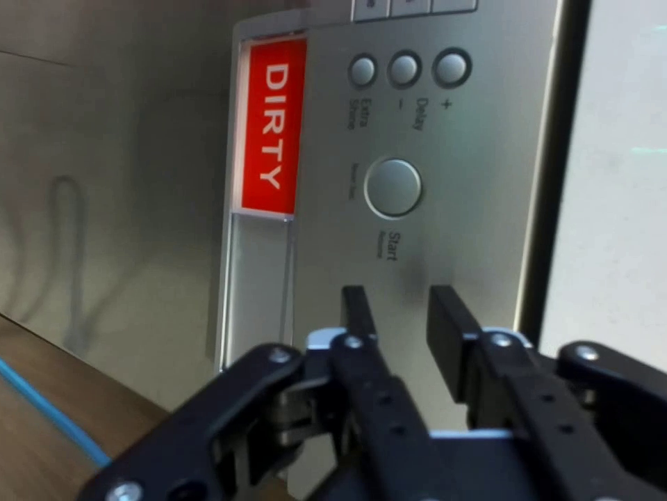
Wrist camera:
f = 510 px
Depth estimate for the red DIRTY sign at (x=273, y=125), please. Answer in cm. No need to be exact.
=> 23 centimetres
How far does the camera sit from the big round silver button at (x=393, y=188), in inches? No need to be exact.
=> 8 inches
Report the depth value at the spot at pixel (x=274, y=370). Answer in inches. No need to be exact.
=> 4 inches
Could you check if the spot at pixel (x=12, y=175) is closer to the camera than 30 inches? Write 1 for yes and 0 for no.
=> 1
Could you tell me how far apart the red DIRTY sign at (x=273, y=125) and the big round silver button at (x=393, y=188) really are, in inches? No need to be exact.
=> 3 inches
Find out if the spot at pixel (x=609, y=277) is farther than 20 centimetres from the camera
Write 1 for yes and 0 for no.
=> 0
